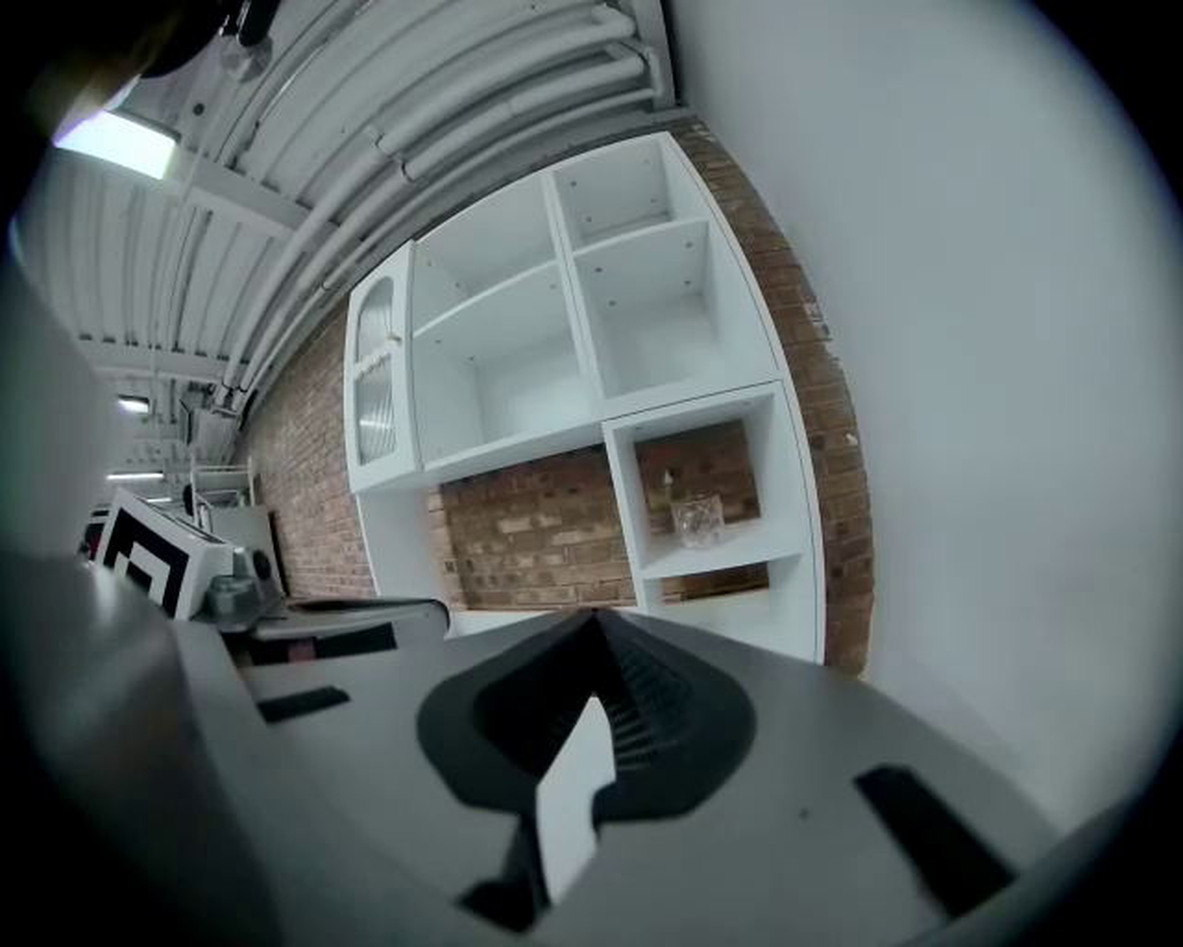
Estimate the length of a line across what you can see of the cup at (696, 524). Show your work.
Real size ≈ 8.4 cm
Edges: (675, 528), (723, 520)
Size in pixels = sqrt((723 - 675)^2 + (528 - 520)^2) = 49 px
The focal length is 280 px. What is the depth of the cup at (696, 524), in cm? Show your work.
Depth = focal length * real size / size in pixels = 280 * 8.4 / 49 = 48.0 cm
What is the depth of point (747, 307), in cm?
38.7
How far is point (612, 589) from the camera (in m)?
0.77
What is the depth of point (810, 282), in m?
0.58
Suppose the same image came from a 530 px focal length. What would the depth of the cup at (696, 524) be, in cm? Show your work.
Depth = focal length * real size / size in pixels = 530 * 8.4 / 49 = 90.9 cm
